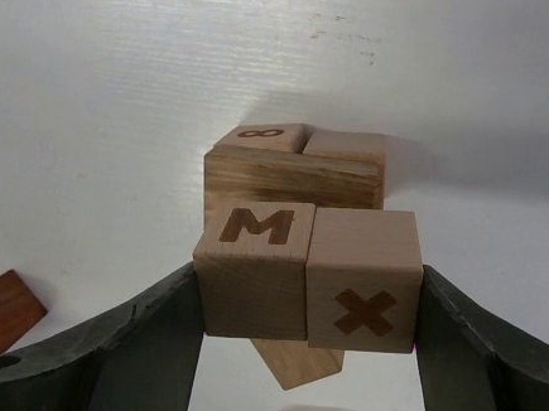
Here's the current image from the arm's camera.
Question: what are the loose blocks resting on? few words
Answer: a smooth whitish surface

Question: Of the two, the darker wooden plank at (292,177) and the point at (408,313), which is closest to the camera?
Answer: the point at (408,313)

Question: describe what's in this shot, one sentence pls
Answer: A gripper holds two light wooden cubes side by side, one marked with an M and the other with an X, above more wooden blocks on a pale surface.

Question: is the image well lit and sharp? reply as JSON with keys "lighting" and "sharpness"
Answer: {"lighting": "adequate, a bit dim with a soft sheen on the surface", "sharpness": "slightly soft"}

Question: how far apart the darker wooden plank at (292,177) and the point at (484,290)
Answer: roughly 0.111 m

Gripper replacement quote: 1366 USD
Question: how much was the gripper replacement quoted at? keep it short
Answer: 1366 USD

